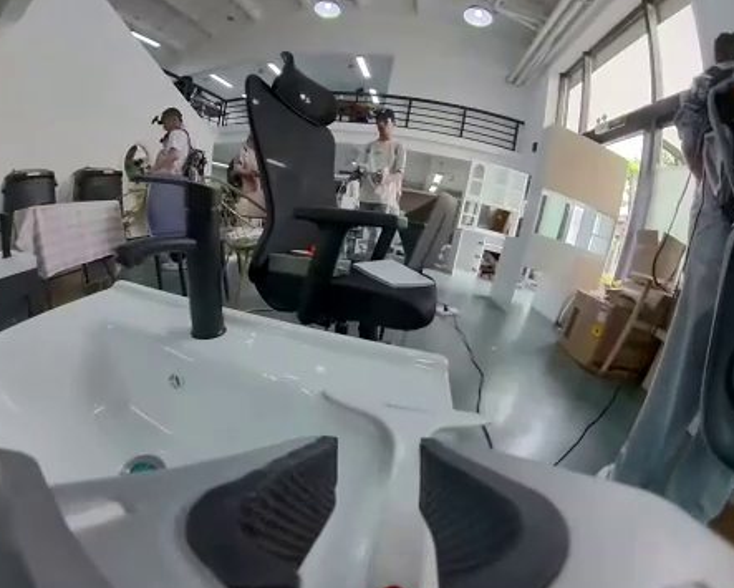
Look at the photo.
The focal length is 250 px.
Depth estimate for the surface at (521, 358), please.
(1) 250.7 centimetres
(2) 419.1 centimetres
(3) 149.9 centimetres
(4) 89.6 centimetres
(3)
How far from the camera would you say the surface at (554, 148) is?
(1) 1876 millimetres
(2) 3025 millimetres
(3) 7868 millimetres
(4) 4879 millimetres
(1)
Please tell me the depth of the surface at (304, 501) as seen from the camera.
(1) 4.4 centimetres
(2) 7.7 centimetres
(2)
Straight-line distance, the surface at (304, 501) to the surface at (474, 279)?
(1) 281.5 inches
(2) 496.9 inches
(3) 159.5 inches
(3)
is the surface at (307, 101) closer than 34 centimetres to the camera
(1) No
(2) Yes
(1)
